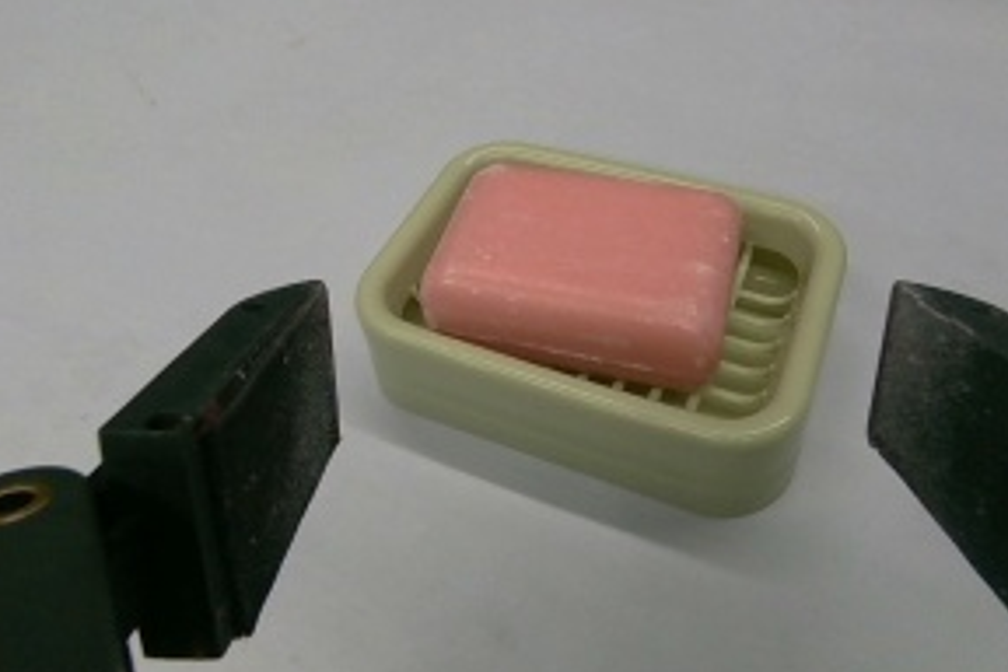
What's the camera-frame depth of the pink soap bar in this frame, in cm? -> 18.7 centimeters
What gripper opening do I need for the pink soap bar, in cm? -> 5.3 centimeters
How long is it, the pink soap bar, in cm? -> 7.4 centimeters
